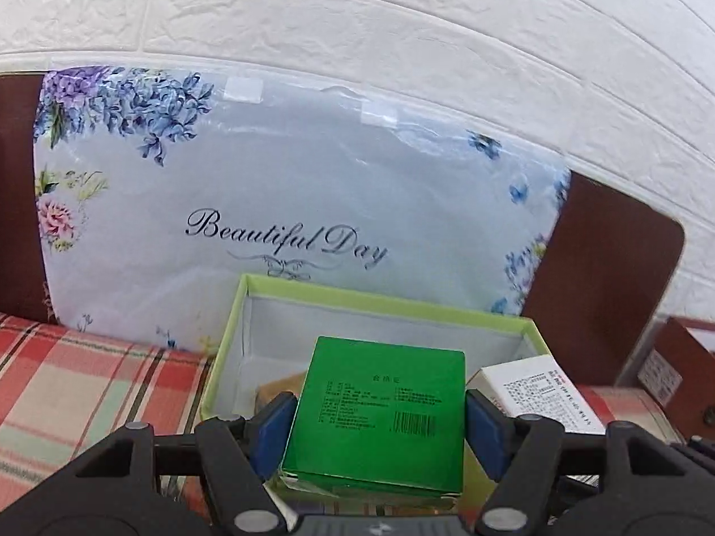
From the camera's view, relative to the green box at <380, 412>, the plaid cloth at <31, 384> is on the left.
toward the green box at <380, 412>, the camera-relative depth direction for the plaid cloth at <31, 384>: closer
